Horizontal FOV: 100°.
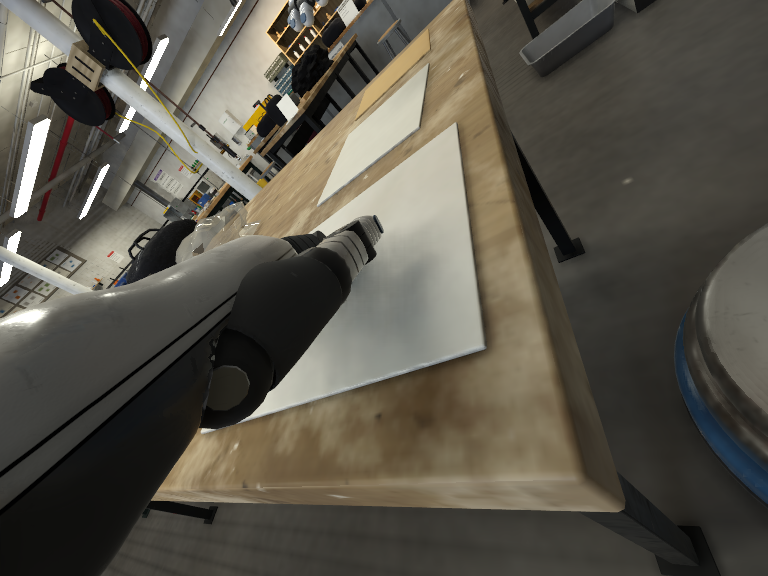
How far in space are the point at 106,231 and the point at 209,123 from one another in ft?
16.764

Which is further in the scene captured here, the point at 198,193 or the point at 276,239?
the point at 198,193

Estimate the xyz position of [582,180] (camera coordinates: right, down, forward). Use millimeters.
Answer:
(822, -445, 1331)

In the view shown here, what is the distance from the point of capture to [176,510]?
1643mm

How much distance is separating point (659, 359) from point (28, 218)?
13.276m

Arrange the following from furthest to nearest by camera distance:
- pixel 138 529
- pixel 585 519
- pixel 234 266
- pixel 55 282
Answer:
pixel 55 282 > pixel 138 529 > pixel 585 519 > pixel 234 266

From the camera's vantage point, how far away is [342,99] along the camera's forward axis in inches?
223.38

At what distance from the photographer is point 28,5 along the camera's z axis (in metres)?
2.508

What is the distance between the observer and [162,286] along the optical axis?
89 millimetres

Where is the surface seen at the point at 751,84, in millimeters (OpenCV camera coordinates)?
(1225, -678, 1072)

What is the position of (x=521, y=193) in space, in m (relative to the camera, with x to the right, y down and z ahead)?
(0.098, -0.067, 0.229)

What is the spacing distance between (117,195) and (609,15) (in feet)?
41.445

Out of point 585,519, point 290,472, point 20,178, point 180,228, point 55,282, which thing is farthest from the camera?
point 55,282

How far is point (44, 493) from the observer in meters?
0.053

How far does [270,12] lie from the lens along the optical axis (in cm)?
652.3

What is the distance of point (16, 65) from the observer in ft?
16.091

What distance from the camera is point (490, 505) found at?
0.498ft

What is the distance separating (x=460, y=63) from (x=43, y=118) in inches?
244.91

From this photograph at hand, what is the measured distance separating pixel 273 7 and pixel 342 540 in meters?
8.671

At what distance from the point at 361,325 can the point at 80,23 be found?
3.912 m

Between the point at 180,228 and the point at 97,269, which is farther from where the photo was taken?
the point at 97,269

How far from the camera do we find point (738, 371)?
0.497 metres

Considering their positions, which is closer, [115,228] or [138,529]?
[138,529]
